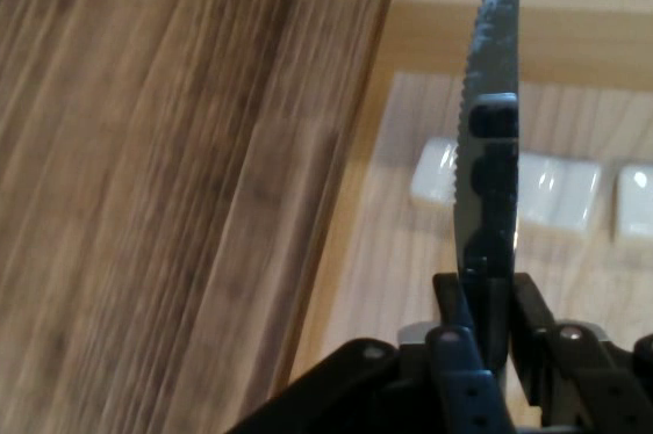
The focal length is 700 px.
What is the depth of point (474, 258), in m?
0.166
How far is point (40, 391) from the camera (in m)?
0.362
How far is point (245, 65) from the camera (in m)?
0.382
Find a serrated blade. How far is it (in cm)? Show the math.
Position in the image: (489, 110)
Opposite edges: (458, 150), (518, 151)
Size in the image = √((518 - 458)² + (151 - 150)²) = 60 px
True size ≈ 1.3 cm
Distance = focal length × true size / size in the image = 700 × 1.3 / 60 = 15.2 cm
